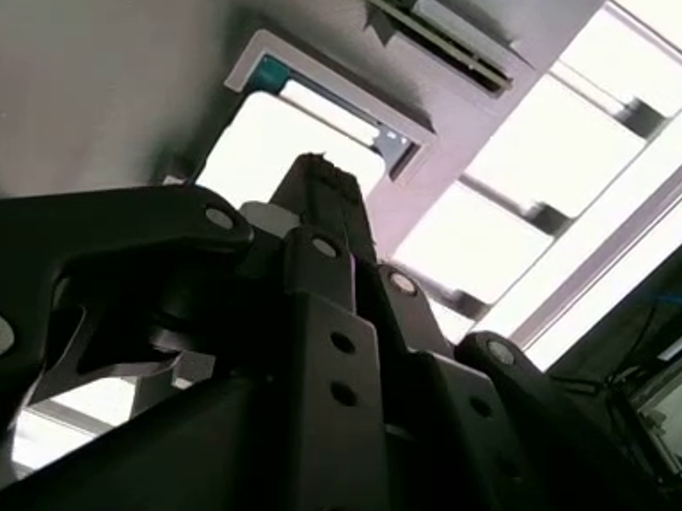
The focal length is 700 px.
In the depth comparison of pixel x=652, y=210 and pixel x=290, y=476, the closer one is pixel x=290, y=476.
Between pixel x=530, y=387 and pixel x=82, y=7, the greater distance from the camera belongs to pixel x=82, y=7.
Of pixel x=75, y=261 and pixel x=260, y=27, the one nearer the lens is pixel x=75, y=261.
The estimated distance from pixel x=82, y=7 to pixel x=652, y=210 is 18.2 cm.
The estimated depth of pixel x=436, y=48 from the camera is 16.8 cm.
